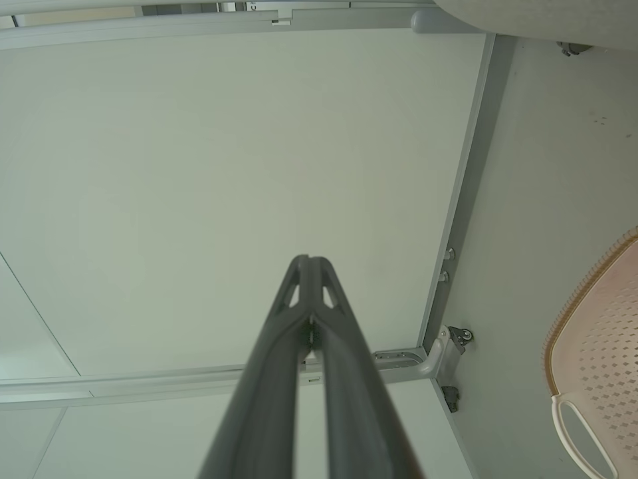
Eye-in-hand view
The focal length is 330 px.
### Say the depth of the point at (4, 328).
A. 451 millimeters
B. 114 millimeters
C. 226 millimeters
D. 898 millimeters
D

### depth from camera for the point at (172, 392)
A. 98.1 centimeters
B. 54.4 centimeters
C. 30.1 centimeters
A

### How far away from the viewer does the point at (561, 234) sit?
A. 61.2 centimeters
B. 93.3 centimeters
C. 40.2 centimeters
A

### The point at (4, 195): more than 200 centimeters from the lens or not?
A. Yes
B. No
B

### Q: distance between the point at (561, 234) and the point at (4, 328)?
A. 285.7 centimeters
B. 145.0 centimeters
B

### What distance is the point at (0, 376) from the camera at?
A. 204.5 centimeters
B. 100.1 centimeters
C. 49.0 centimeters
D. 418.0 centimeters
B

